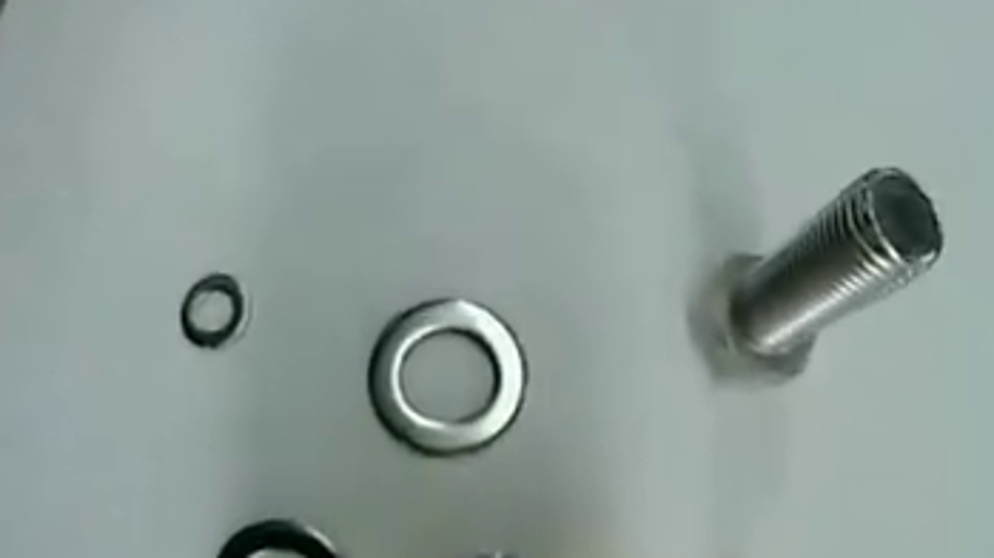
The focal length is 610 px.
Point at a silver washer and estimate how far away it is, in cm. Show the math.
Position in the image: (437, 320)
Edge pixels: (371, 377), (525, 377)
Size in pixels = 525 - 371 = 154 px
Actual size ≈ 3.5 cm
Distance from the camera = focal length · actual size / size in pixels = 610 · 3.5 / 154 = 13.9 cm
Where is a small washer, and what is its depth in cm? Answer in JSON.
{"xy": [215, 286], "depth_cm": 14.2}
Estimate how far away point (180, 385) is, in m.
0.136
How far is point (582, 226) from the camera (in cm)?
14.4
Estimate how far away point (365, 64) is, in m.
0.158
